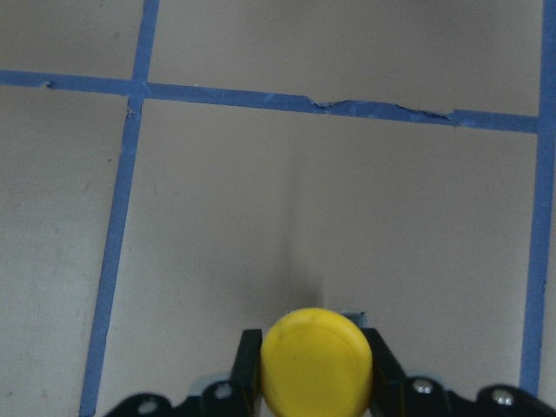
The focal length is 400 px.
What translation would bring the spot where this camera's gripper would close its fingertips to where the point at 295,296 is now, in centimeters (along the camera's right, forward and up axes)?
(-0.3, 6.8, 0.8)

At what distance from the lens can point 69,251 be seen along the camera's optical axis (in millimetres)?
243

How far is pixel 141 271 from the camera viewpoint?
238 mm

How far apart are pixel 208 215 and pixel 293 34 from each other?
119 mm

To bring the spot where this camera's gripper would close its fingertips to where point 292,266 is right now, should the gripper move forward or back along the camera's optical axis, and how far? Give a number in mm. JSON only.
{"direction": "forward", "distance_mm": 69}

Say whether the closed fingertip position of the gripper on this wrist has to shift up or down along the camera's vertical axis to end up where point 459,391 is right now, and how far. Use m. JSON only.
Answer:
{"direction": "down", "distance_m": 0.040}

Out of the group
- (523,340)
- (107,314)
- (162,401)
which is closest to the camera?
(162,401)

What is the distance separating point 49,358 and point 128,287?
0.063 m

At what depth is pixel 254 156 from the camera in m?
0.237

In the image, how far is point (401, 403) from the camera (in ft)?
0.350

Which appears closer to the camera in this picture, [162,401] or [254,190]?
[162,401]

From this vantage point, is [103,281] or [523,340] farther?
[103,281]

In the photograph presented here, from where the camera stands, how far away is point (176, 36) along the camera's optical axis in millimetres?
248

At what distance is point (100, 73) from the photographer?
0.250 m

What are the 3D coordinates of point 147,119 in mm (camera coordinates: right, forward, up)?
(-80, 245, 54)

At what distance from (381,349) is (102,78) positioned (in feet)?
0.734

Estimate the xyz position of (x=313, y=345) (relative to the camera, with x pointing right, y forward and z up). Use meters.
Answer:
(0.011, 0.133, -0.045)

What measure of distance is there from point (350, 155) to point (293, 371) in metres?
0.135

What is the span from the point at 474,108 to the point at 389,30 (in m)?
0.066

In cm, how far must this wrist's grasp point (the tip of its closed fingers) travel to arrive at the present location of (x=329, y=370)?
3.0

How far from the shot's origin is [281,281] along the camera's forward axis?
9.03 inches

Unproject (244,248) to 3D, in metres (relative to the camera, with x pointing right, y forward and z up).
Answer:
(-0.020, 0.233, -0.023)

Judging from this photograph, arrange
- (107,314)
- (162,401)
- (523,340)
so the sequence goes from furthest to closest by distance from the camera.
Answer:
(107,314) → (523,340) → (162,401)

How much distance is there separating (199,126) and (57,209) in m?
0.100

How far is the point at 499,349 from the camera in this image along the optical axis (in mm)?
216

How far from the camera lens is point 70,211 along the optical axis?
24.5 centimetres

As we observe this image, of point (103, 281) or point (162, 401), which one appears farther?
point (103, 281)
